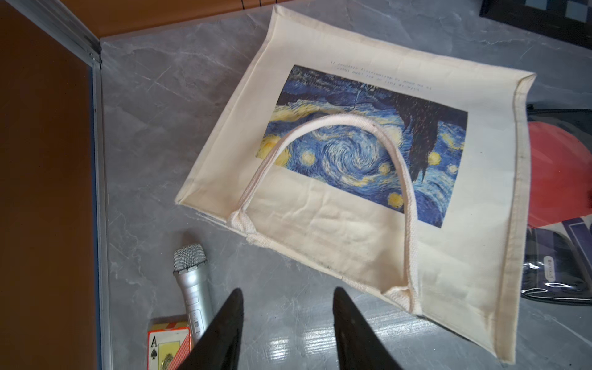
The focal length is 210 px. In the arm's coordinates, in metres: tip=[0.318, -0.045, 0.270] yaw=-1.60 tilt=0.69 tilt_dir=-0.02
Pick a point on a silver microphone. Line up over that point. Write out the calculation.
Silver microphone: pixel (191, 278)
Where the gripper would land: (292, 250)
Error right in the picture ≈ -0.145 m
Error up in the picture ≈ -0.032 m
Picture right, in the arm's axes = (cos(yaw), sin(yaw)) = (cos(-1.60), sin(-1.60)) = (-0.029, -1.000)
Picture up, in the arm's axes = (-sin(yaw), cos(yaw)) = (1.000, -0.029)
Move = error right × picture right + error up × picture up = -0.145 × (-0.029, -1.000) + (-0.032) × (1.000, -0.029) = (-0.028, 0.146) m
New position = tip + move = (0.318, -0.045) + (-0.028, 0.146) = (0.290, 0.101) m
Length of the move = √((-0.028)² + 0.146²) = 0.149 m
Lined up before the move (within 0.02 m)? 0.149 ≥ 0.02, so no
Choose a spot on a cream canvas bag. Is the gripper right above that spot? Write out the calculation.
Cream canvas bag: pixel (352, 224)
Where the gripper would land: (292, 250)
Error right in the picture ≈ 0.067 m
Error up in the picture ≈ 0.036 m
Picture right, in the arm's axes = (cos(yaw), sin(yaw)) = (cos(-1.60), sin(-1.60)) = (-0.029, -1.000)
Picture up, in the arm's axes = (-sin(yaw), cos(yaw)) = (1.000, -0.029)
Move = error right × picture right + error up × picture up = 0.067 × (-0.029, -1.000) + 0.036 × (1.000, -0.029) = (0.034, -0.068) m
New position = tip + move = (0.318, -0.045) + (0.034, -0.068) = (0.352, -0.113) m
Length of the move = √(0.034² + (-0.068)²) = 0.076 m
Lined up (within 0.02 m)? 0.076 ≥ 0.02, so no
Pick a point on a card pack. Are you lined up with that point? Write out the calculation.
Card pack: pixel (167, 346)
Where the gripper would land: (292, 250)
Error right in the picture ≈ -0.184 m
Error up in the picture ≈ -0.125 m
Picture right, in the arm's axes = (cos(yaw), sin(yaw)) = (cos(-1.60), sin(-1.60)) = (-0.029, -1.000)
Picture up, in the arm's axes = (-sin(yaw), cos(yaw)) = (1.000, -0.029)
Move = error right × picture right + error up × picture up = -0.184 × (-0.029, -1.000) + (-0.125) × (1.000, -0.029) = (-0.120, 0.188) m
New position = tip + move = (0.318, -0.045) + (-0.120, 0.188) = (0.198, 0.143) m
Length of the move = √((-0.120)² + 0.188²) = 0.223 m
Lined up (within 0.02 m)? 0.223 ≥ 0.02, so no
